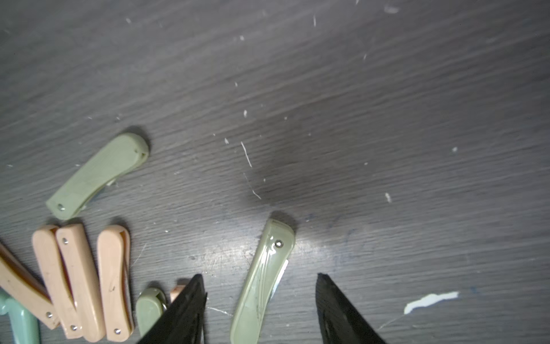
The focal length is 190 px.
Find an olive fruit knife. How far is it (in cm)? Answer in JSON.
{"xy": [261, 283], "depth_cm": 14.1}
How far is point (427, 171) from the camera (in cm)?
11.3
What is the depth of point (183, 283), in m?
0.16
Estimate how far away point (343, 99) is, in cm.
11.4
